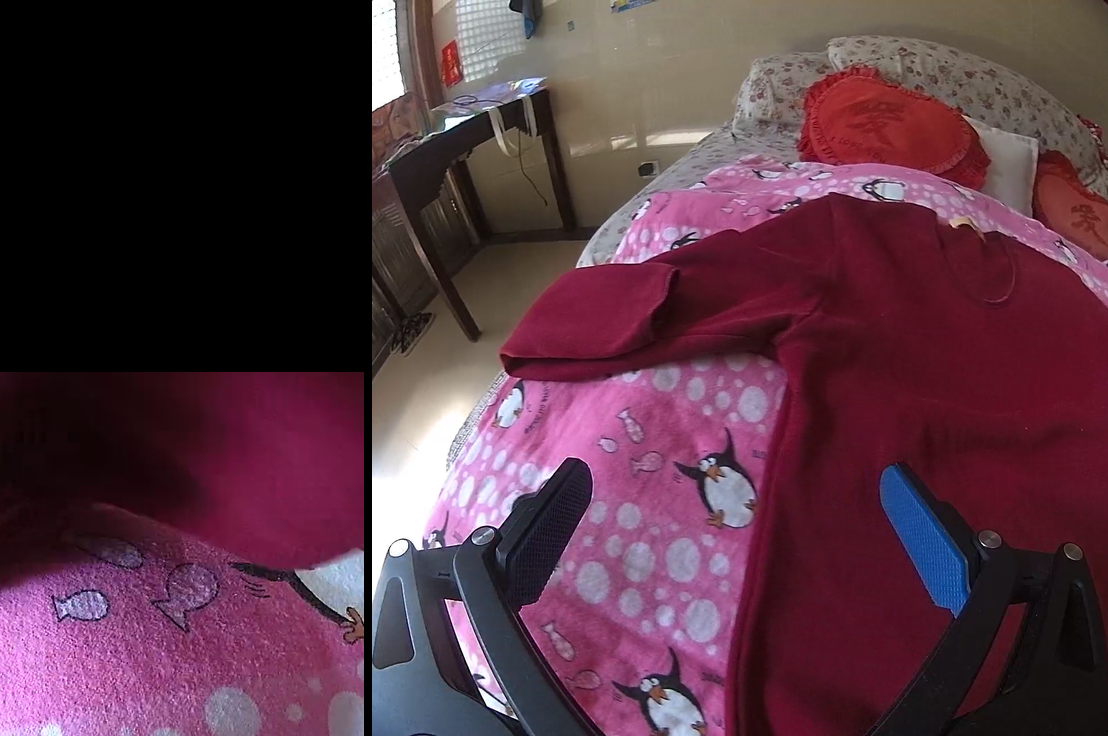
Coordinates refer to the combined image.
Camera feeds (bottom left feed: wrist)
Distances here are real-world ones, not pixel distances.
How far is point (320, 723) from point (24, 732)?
74mm

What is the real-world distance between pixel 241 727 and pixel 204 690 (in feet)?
0.041

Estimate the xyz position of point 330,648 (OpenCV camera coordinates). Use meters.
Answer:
(0.041, 0.025, 0.108)

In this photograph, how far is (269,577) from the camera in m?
0.118

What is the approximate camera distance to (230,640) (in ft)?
0.342

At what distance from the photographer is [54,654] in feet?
0.327

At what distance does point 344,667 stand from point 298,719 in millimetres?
21

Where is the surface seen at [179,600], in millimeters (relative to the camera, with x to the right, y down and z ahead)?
(-1, 12, 109)

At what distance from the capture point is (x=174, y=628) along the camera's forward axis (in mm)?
104

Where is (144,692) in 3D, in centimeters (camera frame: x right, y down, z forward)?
(-0.9, 3.2, 9.6)

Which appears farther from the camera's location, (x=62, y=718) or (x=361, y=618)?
(x=361, y=618)

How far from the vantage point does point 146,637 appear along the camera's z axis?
10.3 cm

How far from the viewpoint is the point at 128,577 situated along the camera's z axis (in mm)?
111

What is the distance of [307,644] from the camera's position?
0.108 meters

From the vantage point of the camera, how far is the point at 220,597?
0.111m

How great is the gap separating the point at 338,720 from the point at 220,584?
0.156ft

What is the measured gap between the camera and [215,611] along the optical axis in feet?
0.356

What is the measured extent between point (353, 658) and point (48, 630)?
8.2cm

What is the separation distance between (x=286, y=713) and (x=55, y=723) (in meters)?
0.057
